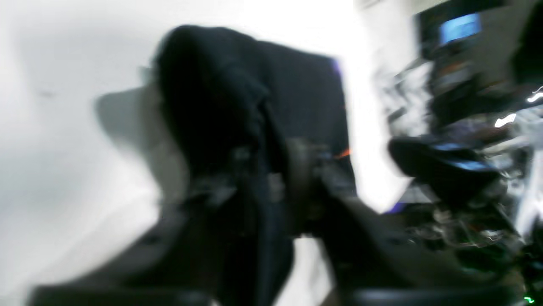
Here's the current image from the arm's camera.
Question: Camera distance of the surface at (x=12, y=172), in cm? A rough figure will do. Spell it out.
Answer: Ten centimetres.

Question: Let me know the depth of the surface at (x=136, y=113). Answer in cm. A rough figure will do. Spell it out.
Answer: Thirteen centimetres.

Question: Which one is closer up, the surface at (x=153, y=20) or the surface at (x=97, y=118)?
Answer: The surface at (x=97, y=118).

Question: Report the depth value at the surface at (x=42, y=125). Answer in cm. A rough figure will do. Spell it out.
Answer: Ten centimetres.

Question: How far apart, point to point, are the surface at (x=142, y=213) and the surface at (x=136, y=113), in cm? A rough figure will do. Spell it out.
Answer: Six centimetres.

